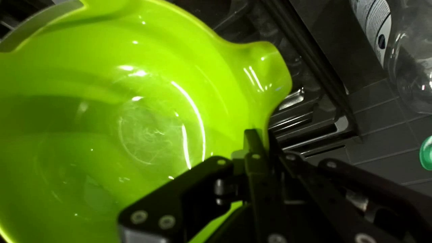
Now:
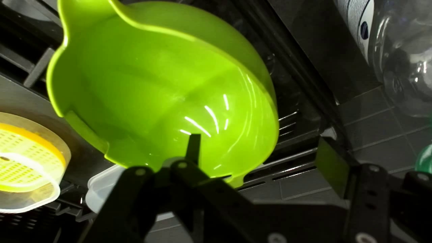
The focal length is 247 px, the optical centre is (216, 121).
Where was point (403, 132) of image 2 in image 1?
[406, 119]
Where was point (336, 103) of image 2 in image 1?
[347, 93]
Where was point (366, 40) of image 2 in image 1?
[383, 50]
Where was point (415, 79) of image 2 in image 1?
[422, 86]
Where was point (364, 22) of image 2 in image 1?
[382, 35]
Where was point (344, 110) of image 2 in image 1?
[353, 99]
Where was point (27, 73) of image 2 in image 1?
hidden
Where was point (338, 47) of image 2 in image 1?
[351, 44]
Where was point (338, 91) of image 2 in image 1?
[349, 82]
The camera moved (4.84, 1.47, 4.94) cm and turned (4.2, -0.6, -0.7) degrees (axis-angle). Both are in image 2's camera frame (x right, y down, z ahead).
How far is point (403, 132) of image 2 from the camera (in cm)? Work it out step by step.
Same point in image 1: (406, 119)
Lens distortion: small
Without the rotation = (406, 119) rotated by (-4.2, 0.6, 0.7) degrees = (411, 140)
Disparity in x = 411 - 403 = 8 px, too small to triangulate
Depth by eye ≈ 33.3 cm
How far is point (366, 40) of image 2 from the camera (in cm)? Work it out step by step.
Same point in image 1: (383, 50)
Lens distortion: small
Without the rotation = (383, 50) rotated by (-4.2, 0.6, 0.7) degrees = (385, 71)
Disparity in y = 71 - 40 = 31 px
Pixels from centre = 71 - 121 = -50 px
Depth = (focal length × move down - pixels from centre × move ahead) / disparity = (247 × 1.47 - (-50) × 4.94) / 31 = (363.09 - (-247)) / 31 = 610.09 / 31 = 19.7 cm
